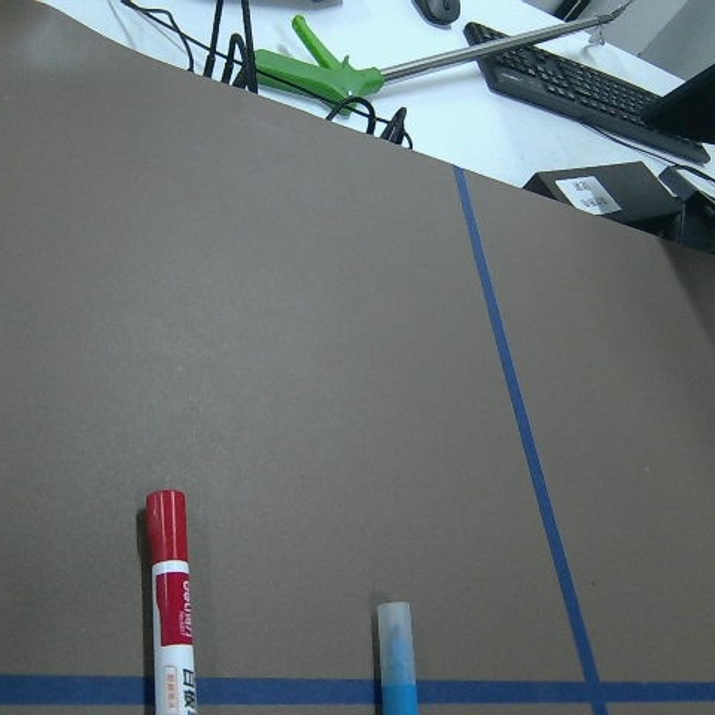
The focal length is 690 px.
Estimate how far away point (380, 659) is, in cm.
31.6
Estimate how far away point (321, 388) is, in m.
0.39
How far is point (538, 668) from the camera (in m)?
0.35
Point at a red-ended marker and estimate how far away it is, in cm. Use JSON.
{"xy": [175, 684], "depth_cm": 26.7}
